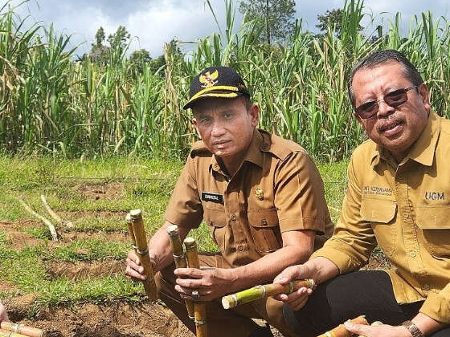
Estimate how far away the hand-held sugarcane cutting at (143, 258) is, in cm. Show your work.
Endpoints: (132, 209), (151, 301)
True span ~ 37.6 cm
Span in the image = sqrt((151 - 132)**2 + (301 - 209)**2) = 94 px
Focal length ~ 700 px
Distance = focal length * true span / span in the image = 700 * 37.6 / 94 = 280.0 cm
